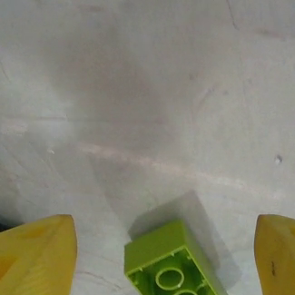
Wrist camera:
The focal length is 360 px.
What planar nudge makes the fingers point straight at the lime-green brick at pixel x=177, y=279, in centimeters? right by 0.7 / down by 7.7
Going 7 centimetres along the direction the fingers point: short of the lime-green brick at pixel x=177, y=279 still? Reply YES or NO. NO
